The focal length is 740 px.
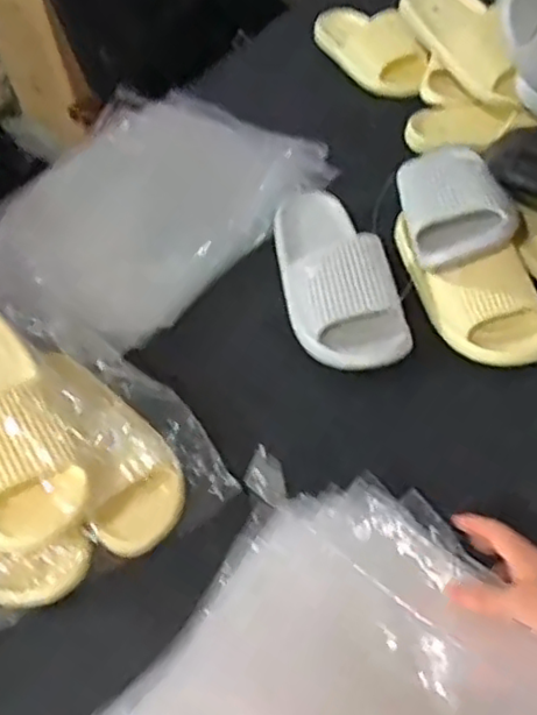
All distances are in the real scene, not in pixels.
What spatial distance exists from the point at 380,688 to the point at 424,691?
1.22 inches

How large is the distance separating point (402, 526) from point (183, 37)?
4.307ft

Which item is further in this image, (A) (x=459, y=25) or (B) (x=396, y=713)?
(A) (x=459, y=25)

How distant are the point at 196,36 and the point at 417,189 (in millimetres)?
938

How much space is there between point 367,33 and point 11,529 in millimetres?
944

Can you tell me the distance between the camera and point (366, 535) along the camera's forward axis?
21.90 inches

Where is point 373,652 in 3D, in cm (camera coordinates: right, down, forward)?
(7.5, 21.3, 51.2)

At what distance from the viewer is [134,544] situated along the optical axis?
65.5 cm

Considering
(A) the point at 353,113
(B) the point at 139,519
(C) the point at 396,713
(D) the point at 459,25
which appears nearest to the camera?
(C) the point at 396,713

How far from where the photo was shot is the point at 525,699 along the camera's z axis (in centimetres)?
48.8

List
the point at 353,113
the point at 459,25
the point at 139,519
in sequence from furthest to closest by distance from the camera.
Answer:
1. the point at 353,113
2. the point at 459,25
3. the point at 139,519

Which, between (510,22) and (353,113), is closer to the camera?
(510,22)

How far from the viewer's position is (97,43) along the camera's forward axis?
5.242 ft

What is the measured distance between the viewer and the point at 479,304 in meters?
0.78

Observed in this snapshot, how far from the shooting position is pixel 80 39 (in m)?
1.61

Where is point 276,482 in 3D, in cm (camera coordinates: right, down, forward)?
(0.7, 10.2, 59.0)

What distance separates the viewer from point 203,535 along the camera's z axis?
2.202 feet

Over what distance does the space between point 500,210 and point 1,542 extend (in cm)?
57.9

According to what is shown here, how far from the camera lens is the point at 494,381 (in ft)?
2.55

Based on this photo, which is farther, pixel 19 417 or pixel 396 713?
pixel 19 417

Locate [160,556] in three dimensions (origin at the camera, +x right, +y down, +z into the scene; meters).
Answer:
(-0.099, 0.183, 0.665)

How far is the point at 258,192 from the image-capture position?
1022 millimetres

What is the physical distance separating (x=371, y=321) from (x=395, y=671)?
15.21 inches
